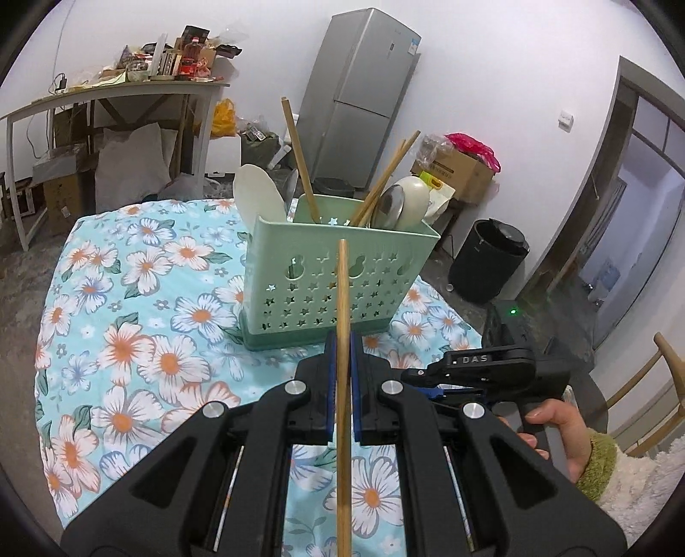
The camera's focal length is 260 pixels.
[request] From where the camera stands, is pixel [236, 96] or pixel [241, 288] closer?
[reply] Pixel [241, 288]
[request] Range to pixel [374, 92]?
[reply] 5.9ft
[request] For this image, determine the depth of pixel [378, 155].
[reply] 7.7ft
